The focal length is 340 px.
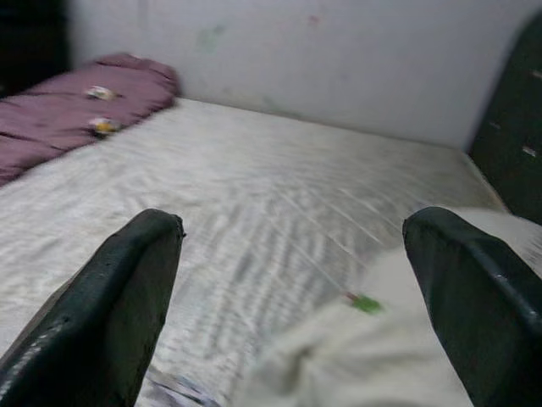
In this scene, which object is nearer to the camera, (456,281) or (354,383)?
(456,281)

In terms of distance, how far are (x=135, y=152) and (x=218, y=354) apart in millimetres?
706

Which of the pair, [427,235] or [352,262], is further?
[352,262]

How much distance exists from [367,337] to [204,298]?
0.291 metres

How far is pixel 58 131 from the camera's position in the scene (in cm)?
101.0

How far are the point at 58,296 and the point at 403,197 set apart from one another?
3.182 feet

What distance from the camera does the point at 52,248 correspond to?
2.084ft

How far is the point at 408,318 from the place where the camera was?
15.18 inches

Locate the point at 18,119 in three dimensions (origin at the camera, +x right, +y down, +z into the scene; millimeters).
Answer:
(-771, -254, 1055)

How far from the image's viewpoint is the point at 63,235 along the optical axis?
0.670 m

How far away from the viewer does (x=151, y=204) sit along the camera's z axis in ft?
2.586

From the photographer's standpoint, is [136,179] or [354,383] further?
[136,179]

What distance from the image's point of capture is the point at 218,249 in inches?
26.76

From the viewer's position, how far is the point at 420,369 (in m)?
0.344

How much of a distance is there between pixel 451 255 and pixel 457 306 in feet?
0.037

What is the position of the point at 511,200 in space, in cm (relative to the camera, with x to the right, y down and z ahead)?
(65.5, -0.5, 93.4)

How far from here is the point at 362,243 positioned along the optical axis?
2.463ft
